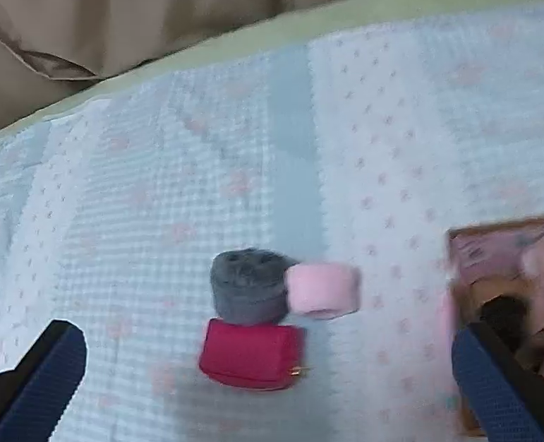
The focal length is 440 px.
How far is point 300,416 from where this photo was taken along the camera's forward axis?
39.7 centimetres

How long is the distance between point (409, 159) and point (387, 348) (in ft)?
0.74

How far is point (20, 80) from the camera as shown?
2.725 feet

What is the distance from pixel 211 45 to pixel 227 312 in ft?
1.81

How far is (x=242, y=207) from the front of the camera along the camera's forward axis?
0.55m

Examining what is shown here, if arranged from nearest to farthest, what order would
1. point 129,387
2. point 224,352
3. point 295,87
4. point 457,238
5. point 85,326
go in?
point 457,238 < point 224,352 < point 129,387 < point 85,326 < point 295,87

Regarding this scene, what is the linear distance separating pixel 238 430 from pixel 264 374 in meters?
0.08

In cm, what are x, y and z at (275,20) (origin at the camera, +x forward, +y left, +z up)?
(74.8, -0.8, 37.2)

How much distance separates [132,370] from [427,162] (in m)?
0.43

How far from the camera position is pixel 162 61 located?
2.639 feet

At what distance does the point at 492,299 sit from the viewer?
368 millimetres

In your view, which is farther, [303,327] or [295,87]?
[295,87]

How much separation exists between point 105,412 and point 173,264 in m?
0.21

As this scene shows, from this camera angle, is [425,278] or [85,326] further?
[85,326]

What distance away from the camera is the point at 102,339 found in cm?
52.1

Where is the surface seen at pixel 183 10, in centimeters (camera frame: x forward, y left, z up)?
(75.1, 16.9, 40.0)

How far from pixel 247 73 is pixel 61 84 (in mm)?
469

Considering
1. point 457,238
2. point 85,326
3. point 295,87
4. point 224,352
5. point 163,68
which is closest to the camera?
point 457,238

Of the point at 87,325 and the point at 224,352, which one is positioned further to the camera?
the point at 87,325

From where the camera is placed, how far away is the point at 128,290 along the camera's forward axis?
0.55 m

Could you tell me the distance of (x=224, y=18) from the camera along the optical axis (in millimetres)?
790

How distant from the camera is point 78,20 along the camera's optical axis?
0.72 metres

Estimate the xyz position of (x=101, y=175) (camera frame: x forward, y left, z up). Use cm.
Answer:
(68.1, 28.3, 7.4)
